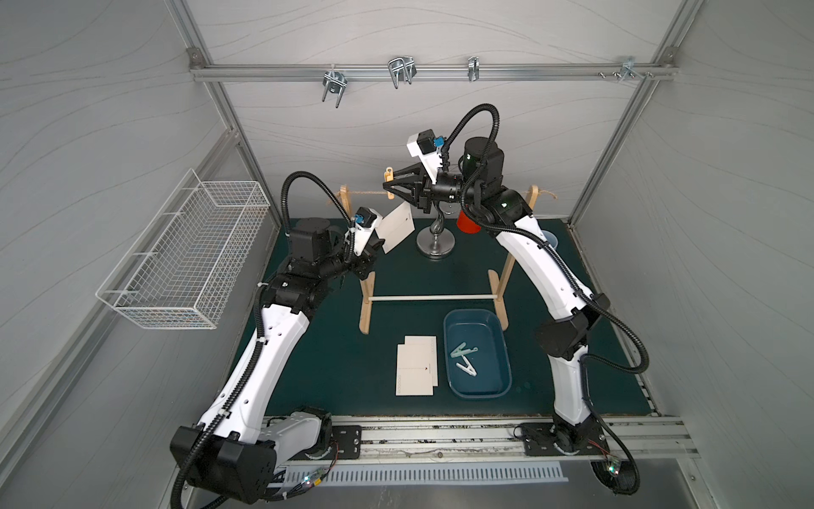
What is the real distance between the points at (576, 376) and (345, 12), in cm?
94.8
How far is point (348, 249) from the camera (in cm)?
61.2
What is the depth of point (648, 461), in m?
0.742
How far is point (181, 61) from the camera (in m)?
0.753
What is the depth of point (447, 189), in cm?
59.3
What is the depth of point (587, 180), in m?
1.139
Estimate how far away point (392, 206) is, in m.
0.658
